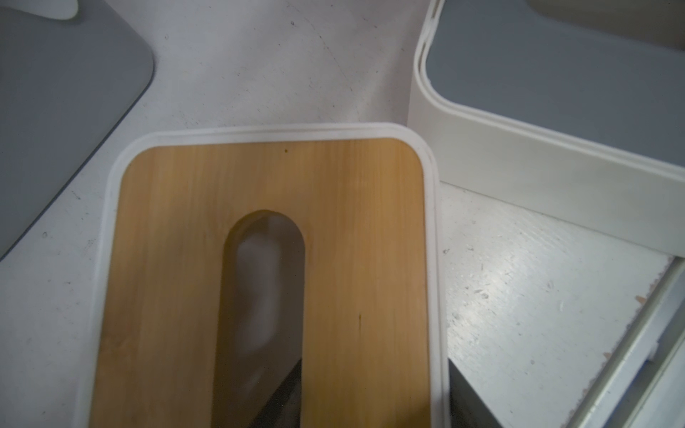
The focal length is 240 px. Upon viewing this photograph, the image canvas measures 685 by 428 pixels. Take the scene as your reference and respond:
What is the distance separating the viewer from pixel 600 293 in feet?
0.429

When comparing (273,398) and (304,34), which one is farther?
(304,34)

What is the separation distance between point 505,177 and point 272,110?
0.484 ft

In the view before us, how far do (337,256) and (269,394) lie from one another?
68 mm

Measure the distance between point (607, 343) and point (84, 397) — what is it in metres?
0.230

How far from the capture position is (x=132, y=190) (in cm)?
9.1

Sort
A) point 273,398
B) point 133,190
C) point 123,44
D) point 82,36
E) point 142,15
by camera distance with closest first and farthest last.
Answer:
point 273,398, point 133,190, point 82,36, point 123,44, point 142,15

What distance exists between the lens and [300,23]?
0.172 metres

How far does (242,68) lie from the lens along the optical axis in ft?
0.559

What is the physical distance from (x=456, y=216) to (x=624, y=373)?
11.5 cm

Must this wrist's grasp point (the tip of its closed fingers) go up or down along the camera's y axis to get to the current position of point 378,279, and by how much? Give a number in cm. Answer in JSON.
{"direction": "up", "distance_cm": 3.4}

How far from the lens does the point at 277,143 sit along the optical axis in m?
0.090

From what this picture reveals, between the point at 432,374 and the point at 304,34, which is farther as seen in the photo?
the point at 304,34

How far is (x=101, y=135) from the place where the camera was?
164 millimetres

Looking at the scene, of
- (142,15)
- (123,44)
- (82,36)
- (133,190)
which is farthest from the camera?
(142,15)

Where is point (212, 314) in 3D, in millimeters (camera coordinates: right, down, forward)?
(-51, 29, 83)

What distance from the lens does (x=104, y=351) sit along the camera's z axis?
0.082 metres

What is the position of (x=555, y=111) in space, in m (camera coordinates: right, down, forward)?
(0.073, -0.040, 0.089)

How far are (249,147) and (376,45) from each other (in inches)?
4.94

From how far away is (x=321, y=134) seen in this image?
0.291 feet

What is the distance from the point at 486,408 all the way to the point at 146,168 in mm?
139

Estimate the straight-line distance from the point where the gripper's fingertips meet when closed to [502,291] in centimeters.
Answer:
8.9

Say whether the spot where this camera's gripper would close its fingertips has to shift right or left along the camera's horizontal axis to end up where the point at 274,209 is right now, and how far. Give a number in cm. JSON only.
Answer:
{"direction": "left", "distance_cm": 3.2}

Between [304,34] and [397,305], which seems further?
[304,34]

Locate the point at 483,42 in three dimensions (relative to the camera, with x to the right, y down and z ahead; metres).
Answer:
(0.049, -0.068, 0.095)

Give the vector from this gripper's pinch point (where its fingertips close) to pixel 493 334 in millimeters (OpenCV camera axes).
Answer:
(73, 4, 35)

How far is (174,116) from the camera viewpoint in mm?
169
